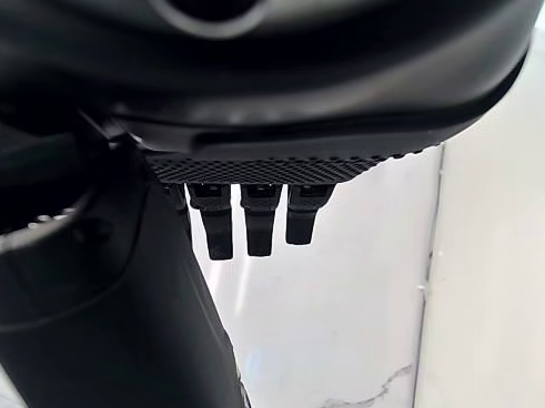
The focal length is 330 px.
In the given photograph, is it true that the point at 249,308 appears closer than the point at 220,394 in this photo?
No

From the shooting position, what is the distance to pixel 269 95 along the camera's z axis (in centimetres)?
5.8

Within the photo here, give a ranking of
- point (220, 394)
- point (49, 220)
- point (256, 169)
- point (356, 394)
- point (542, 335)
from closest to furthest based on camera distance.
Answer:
point (49, 220)
point (220, 394)
point (256, 169)
point (542, 335)
point (356, 394)

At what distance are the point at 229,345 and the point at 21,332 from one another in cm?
5.4

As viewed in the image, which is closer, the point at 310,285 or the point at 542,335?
the point at 542,335

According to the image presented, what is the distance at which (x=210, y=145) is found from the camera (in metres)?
0.067

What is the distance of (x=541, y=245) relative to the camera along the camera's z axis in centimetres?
33.8

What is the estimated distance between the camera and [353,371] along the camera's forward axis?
1.498 feet

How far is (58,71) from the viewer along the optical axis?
48mm

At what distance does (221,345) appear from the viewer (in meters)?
0.076

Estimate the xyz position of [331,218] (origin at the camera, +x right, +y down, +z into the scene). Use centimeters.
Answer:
(8.5, 2.2, 49.5)

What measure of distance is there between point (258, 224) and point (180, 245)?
111mm

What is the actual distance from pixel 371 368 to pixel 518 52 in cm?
47.3

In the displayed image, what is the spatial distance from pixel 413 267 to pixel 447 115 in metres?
0.451

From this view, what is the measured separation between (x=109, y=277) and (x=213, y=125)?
0.032 m

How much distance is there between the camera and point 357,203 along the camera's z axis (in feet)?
1.629

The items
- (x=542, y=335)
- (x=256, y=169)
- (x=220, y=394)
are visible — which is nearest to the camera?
(x=220, y=394)

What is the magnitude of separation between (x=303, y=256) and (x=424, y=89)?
0.435 metres

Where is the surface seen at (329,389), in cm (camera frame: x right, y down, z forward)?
(7.8, 25.6, 45.4)

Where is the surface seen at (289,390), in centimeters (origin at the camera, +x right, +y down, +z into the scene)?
(2.3, 26.1, 45.6)

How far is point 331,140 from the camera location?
7.3cm

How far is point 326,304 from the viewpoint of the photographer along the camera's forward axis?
1.558 ft

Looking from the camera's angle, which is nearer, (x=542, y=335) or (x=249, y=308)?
(x=542, y=335)
